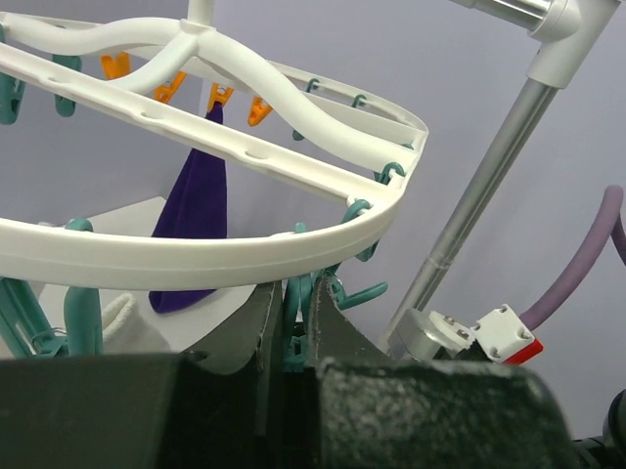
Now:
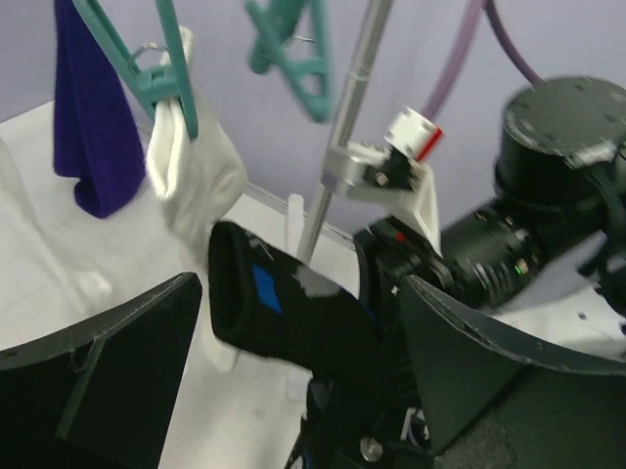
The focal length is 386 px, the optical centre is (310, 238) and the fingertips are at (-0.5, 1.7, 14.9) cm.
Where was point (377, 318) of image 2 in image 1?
out of view
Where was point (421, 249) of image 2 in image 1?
out of view
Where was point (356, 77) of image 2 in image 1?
[436, 265]
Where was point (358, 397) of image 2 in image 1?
out of view
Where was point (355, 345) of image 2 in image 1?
out of view
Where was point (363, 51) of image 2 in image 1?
[447, 243]
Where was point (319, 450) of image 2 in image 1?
out of view
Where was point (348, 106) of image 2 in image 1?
[423, 288]
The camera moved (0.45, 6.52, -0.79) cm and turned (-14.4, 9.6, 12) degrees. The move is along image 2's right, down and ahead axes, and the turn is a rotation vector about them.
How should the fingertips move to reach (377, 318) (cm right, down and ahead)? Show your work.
In image 1: out of view, so can't triangulate
Depth by eye ≈ 23.1 cm
Right of the camera = (x − centre x) × depth ÷ focal length = (377 − 310) × 23.1 ÷ 386 = 4.0 cm
Down from the camera = (y − centre y) × depth ÷ focal length = (318 − 238) × 23.1 ÷ 386 = 4.8 cm
From the fingertips = (right, down, depth) − fingertips = (4.0, 4.8, 23.1) − (-0.5, 1.7, 14.9) = (4.5, 3.1, 8.2) cm
Between the fingers? no
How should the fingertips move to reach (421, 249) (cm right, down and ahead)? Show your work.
In image 1: out of view, so can't triangulate
Depth by eye ≈ 21.5 cm
Right of the camera = (x − centre x) × depth ÷ focal length = (421 − 310) × 21.5 ÷ 386 = 6.2 cm
Down from the camera = (y − centre y) × depth ÷ focal length = (249 − 238) × 21.5 ÷ 386 = 0.6 cm
From the fingertips = (right, down, depth) − fingertips = (6.2, 0.6, 21.5) − (-0.5, 1.7, 14.9) = (6.7, -1.1, 6.6) cm
Between the fingers? no
